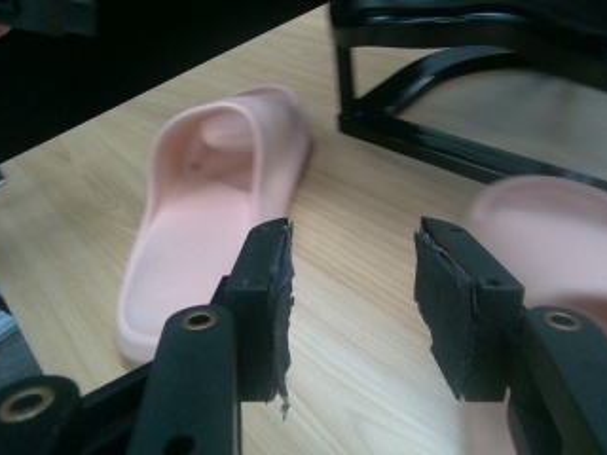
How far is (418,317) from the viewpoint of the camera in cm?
22.7

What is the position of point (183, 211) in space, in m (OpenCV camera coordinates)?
(-0.089, -0.012, 0.312)

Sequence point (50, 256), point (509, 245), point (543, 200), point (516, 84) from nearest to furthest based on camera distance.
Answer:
point (509, 245), point (543, 200), point (50, 256), point (516, 84)

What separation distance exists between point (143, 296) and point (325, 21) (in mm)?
484

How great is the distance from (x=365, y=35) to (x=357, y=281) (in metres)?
0.164

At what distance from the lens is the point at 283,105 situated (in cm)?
31.6

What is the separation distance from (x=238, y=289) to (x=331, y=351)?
6.17 inches

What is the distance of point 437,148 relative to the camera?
1.030 ft

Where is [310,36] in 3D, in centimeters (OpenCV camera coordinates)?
(1.0, -25.6, 55.1)

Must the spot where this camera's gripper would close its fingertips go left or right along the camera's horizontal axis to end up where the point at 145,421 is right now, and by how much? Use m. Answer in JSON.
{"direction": "left", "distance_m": 0.033}

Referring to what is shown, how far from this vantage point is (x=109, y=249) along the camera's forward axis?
311mm

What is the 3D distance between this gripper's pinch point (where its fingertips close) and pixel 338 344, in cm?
12.5

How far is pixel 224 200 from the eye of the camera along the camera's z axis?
31.9 centimetres

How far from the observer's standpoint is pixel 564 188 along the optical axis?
22.2cm

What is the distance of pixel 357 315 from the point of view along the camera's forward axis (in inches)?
9.21

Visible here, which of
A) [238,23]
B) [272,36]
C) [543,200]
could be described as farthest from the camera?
[238,23]

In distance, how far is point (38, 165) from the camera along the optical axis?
1.373 feet

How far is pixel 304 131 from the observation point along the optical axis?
342 mm

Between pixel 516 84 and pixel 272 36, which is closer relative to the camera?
pixel 516 84

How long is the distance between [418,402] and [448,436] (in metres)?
0.019

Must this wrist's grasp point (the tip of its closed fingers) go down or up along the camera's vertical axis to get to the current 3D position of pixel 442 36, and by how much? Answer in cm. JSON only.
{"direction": "up", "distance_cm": 12.4}

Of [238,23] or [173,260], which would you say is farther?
[238,23]

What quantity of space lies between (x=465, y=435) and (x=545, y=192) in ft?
0.447

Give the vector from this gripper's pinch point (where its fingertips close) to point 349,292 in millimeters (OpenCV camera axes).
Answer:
(15, 33, 134)

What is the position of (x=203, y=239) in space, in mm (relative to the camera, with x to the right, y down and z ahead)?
(-69, 9, 292)

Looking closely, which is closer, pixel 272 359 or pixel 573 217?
pixel 272 359

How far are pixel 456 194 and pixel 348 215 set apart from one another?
0.079 meters
